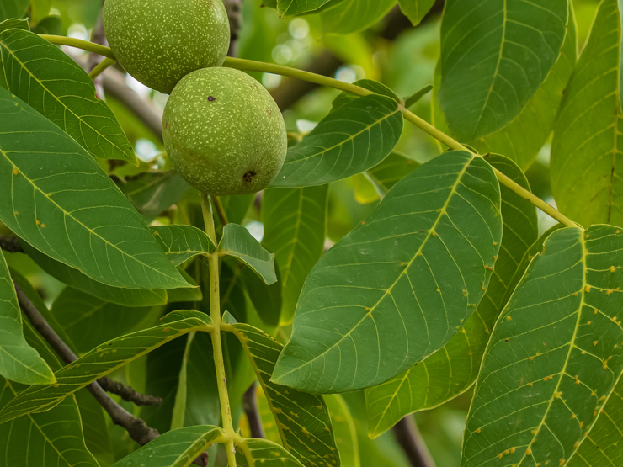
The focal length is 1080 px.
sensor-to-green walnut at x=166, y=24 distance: 38.0 cm
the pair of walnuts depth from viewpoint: 37.6 cm
